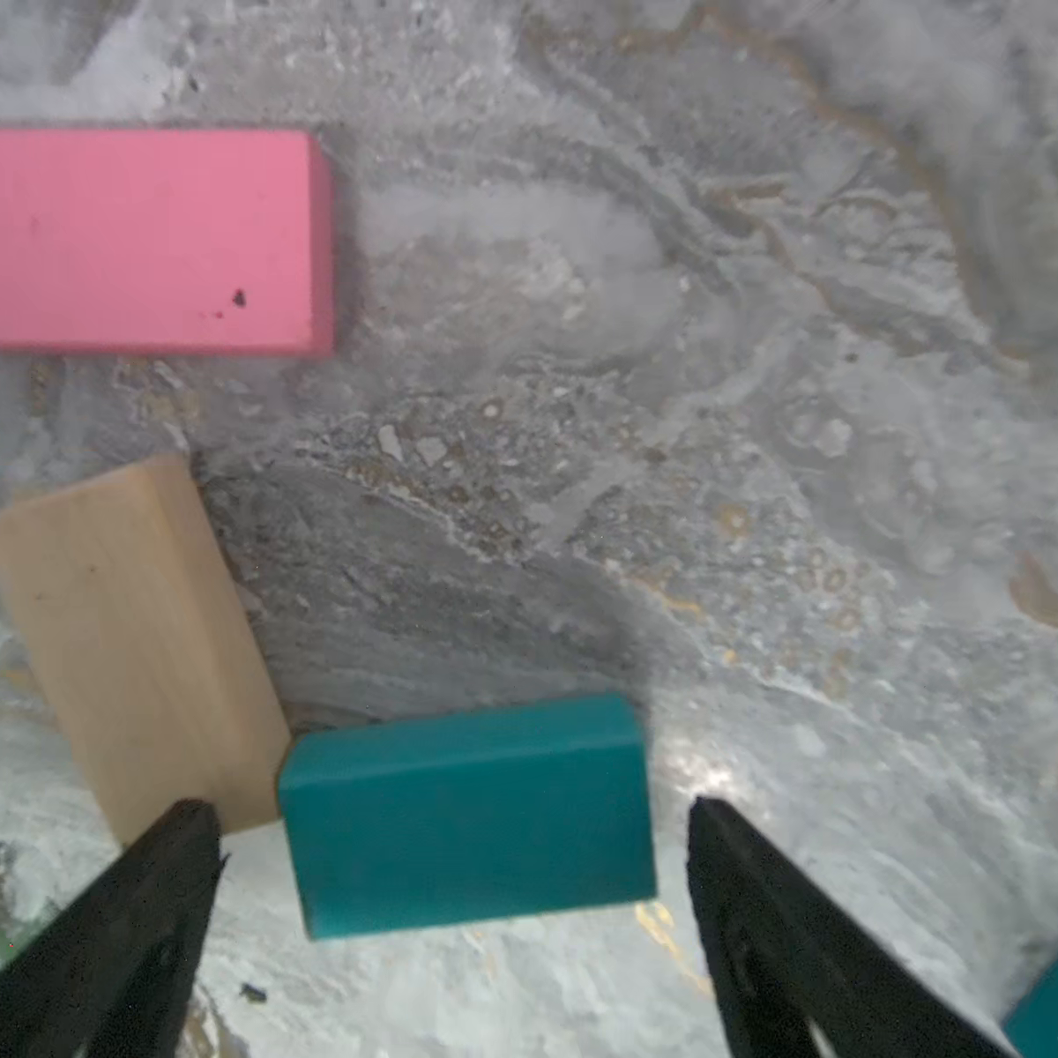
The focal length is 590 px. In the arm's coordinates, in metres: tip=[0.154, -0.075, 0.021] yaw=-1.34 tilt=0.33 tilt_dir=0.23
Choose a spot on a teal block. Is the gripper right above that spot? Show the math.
Teal block: at (461, 817)
Spot straight below the gripper: (452, 823)
Gap right in the image ≈ 0.001 m
Gap up in the image ≈ 0.001 m
Image right, in the arm's axes = (cos(yaw), sin(yaw)) = (cos(-1.34), sin(-1.34)) = (0.229, -0.973)
Image up, in the arm's axes = (-sin(yaw), cos(yaw)) = (0.973, 0.229)
Move = gap right × image right + gap up × image up = 0.001 × (0.229, -0.973) + 0.001 × (0.973, 0.229) = (0.001, -0.001) m
Goal = tip + move = (0.154, -0.075) + (0.001, -0.001) = (0.155, -0.076) m
Length of the move = √(0.001² + (-0.001)²) = 0.001 m
Lined up (within 0.02 m)? 0.001 < 0.02, so yes
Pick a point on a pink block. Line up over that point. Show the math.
Pink block: at (79, 240)
Spot straight below the gripper: (452, 823)
Gap right in the image ≈ -0.055 m
Gap up in the image ≈ 0.087 m
Image right, in the arm's axes = (cos(yaw), sin(yaw)) = (cos(-1.34), sin(-1.34)) = (0.229, -0.973)
Image up, in the arm's axes = (-sin(yaw), cos(yaw)) = (0.973, 0.229)
Move = gap right × image right + gap up × image up = -0.055 × (0.229, -0.973) + 0.087 × (0.973, 0.229) = (0.072, 0.073) m
Goal = tip + move = (0.154, -0.075) + (0.072, 0.073) = (0.226, -0.002) m
Length of the move = √(0.072² + 0.073²) = 0.103 m
Lined up to begin with (within 0.02 m)? 0.103 ≥ 0.02, so no
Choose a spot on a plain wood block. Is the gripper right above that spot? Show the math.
Plain wood block: at (103, 556)
Spot straight below the gripper: (452, 823)
Gap right in the image ≈ -0.055 m
Gap up in the image ≈ 0.043 m
Image right, in the arm's axes = (cos(yaw), sin(yaw)) = (cos(-1.34), sin(-1.34)) = (0.229, -0.973)
Image up, in the arm's axes = (-sin(yaw), cos(yaw)) = (0.973, 0.229)
Move = gap right × image right + gap up × image up = -0.055 × (0.229, -0.973) + 0.043 × (0.973, 0.229) = (0.029, 0.063) m
Goal = tip + move = (0.154, -0.075) + (0.029, 0.063) = (0.183, -0.012) m
Length of the move = √(0.029² + 0.063²) = 0.069 m
Lined up (within 0.02 m)? 0.069 ≥ 0.02, so no
